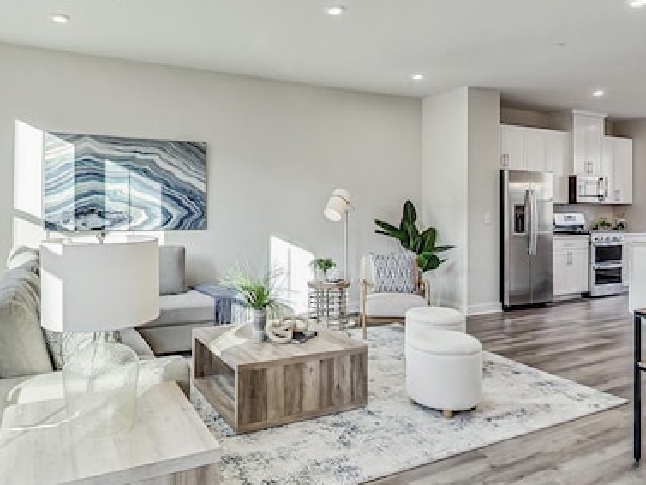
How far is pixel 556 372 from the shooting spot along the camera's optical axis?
160 inches

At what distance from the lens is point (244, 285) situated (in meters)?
3.15

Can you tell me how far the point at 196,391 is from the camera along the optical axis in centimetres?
337

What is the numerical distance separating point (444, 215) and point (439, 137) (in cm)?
101

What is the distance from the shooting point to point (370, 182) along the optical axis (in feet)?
21.3

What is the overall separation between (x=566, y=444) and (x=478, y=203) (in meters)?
3.89

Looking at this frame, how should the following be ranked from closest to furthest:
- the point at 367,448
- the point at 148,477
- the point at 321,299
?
the point at 148,477 < the point at 367,448 < the point at 321,299

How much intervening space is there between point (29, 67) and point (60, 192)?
118 cm

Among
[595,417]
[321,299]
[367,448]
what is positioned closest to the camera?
[367,448]

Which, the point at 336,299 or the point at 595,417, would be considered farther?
the point at 336,299

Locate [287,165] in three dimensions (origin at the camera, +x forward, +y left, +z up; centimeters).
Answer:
(584, 44, 91)

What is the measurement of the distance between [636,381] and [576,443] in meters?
0.53

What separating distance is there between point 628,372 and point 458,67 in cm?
325

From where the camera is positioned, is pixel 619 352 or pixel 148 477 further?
pixel 619 352

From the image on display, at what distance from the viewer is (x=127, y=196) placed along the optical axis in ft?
15.9

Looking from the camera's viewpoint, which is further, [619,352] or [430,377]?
[619,352]

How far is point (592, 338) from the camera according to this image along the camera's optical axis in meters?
5.22

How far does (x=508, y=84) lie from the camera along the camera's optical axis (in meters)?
6.10

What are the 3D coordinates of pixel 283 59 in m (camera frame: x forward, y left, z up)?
(4.91, 0.40, 1.82)

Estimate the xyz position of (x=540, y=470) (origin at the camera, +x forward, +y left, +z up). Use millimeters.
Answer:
(2553, -1055, -1111)

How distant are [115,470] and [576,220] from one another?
7796mm

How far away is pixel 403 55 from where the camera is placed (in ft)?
16.0

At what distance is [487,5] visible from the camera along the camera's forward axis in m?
3.72
